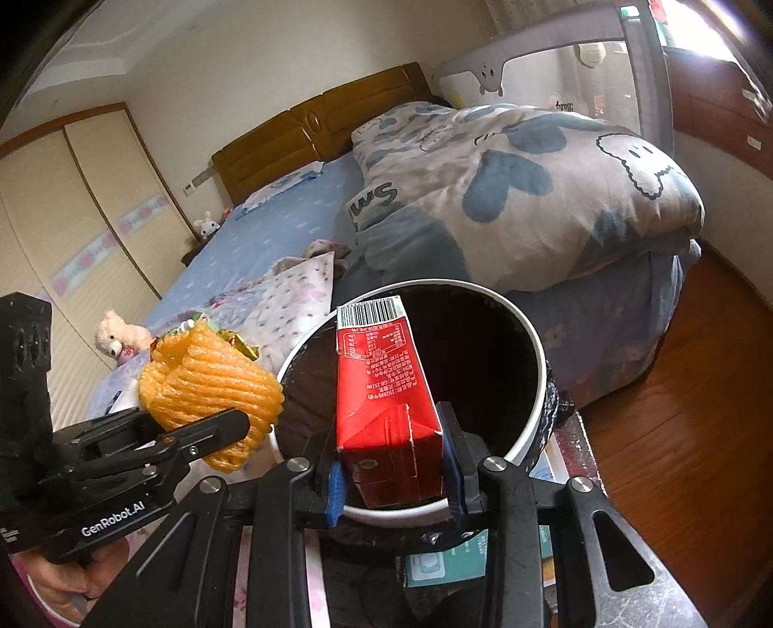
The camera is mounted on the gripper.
How wide is the red drink carton from the gripper's point of view? In cm, please. A rough figure will do. Reply in plain English.
roughly 3cm
